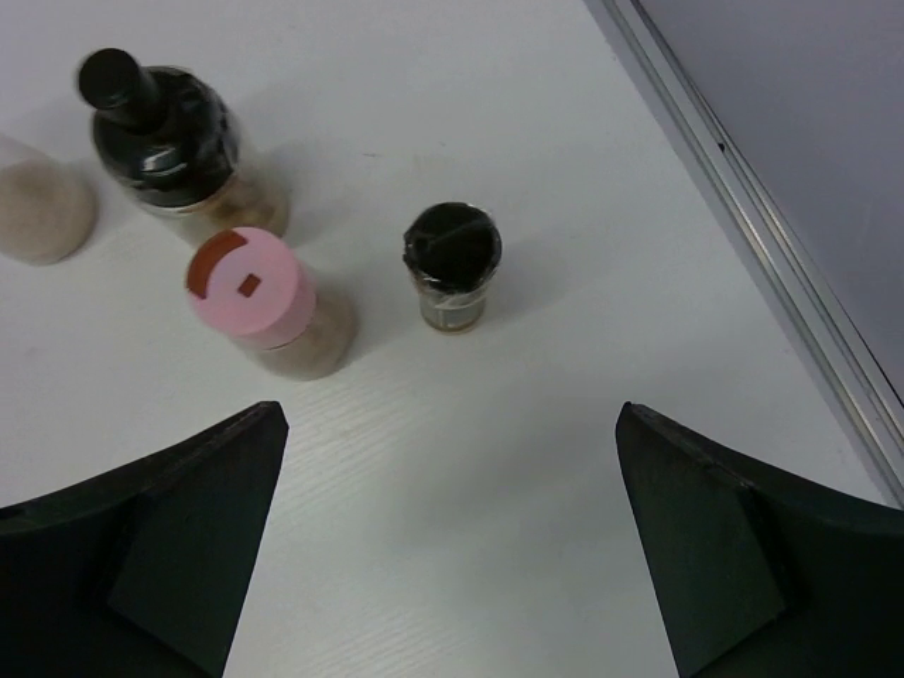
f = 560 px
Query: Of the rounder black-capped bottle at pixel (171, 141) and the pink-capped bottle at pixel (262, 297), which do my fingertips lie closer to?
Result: the pink-capped bottle
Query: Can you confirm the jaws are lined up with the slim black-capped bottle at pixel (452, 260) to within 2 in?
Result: yes
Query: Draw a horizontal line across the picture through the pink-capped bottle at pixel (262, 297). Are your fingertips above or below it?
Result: below
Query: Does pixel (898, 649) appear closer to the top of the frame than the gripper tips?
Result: no
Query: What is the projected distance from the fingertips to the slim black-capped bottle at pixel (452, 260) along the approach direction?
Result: approximately 3.7 in
